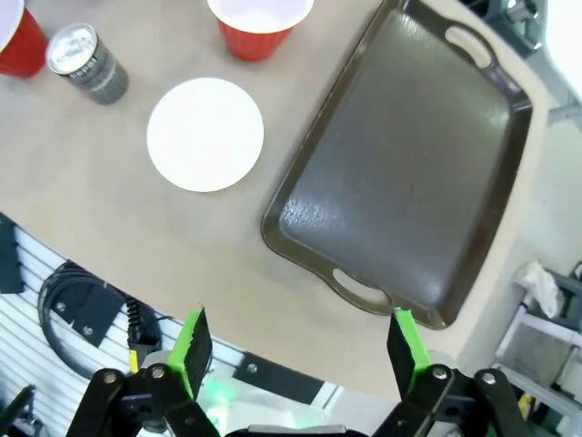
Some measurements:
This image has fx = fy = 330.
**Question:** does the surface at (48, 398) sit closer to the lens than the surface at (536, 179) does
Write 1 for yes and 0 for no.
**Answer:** 1

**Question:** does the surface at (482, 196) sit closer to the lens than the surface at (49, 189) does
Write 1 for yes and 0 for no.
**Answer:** 0

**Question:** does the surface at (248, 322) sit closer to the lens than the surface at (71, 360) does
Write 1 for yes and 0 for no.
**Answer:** 1

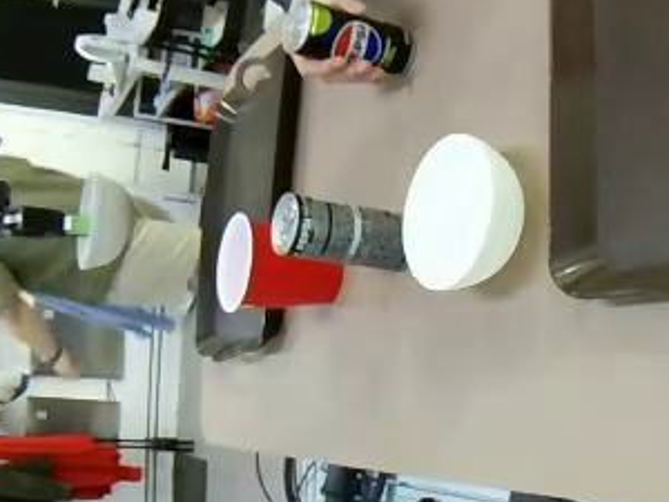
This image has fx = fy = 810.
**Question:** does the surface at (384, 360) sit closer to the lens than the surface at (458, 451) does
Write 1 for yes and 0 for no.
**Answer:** 0

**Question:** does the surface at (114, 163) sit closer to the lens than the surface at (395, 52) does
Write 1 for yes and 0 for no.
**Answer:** 0

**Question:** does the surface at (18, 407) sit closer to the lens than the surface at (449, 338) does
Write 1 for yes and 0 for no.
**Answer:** 0

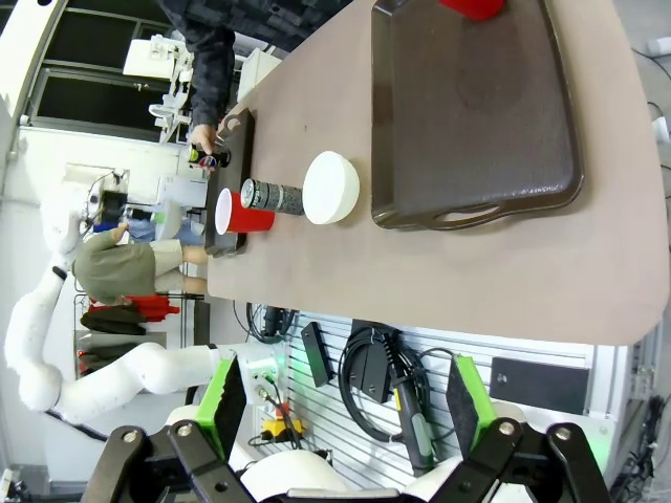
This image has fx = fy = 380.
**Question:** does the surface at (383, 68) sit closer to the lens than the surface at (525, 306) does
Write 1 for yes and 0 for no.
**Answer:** 0

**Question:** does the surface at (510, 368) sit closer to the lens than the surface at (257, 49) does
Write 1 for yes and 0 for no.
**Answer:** 1

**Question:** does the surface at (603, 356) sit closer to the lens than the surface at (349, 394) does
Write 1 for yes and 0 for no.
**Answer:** 1

